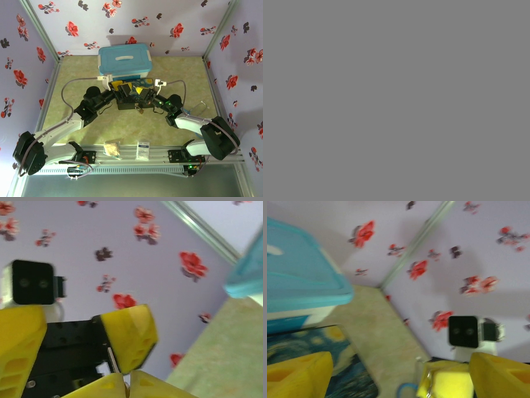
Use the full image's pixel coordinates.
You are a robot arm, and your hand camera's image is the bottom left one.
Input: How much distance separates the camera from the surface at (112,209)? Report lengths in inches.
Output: 30.5 inches.
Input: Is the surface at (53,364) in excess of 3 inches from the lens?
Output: Yes.
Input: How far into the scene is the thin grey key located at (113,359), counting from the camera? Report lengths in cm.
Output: 20.1 centimeters.
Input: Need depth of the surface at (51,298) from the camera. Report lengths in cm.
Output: 21.7 centimeters.
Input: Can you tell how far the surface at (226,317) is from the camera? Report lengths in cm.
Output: 65.9 centimeters.
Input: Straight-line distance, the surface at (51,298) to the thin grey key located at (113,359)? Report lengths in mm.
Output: 83 millimeters.
